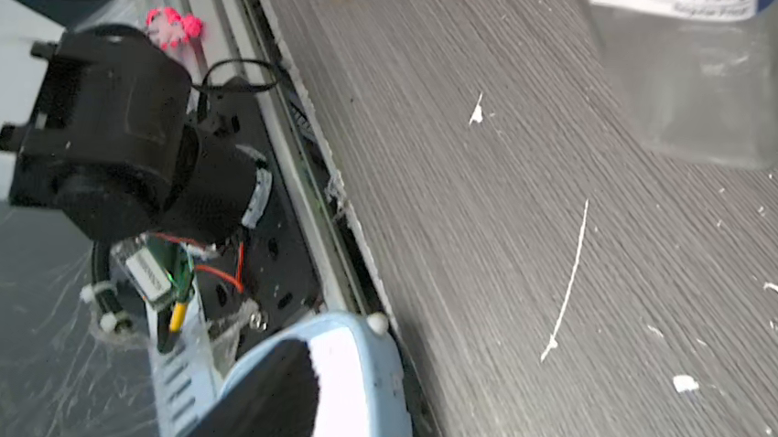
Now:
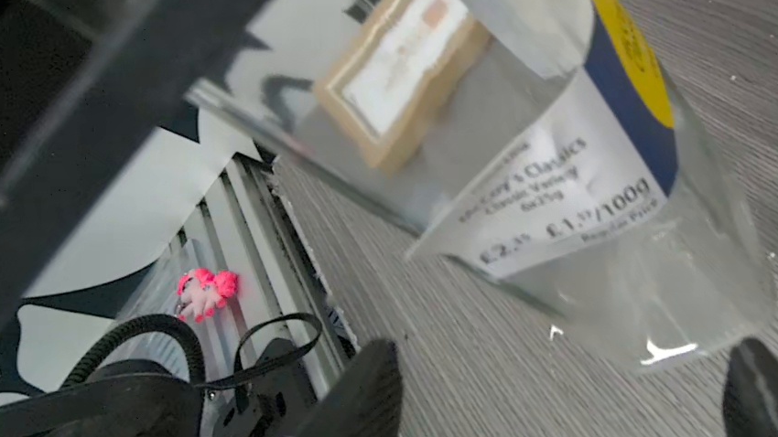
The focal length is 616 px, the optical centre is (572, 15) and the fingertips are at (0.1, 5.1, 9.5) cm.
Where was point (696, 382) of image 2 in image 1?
[574, 167]
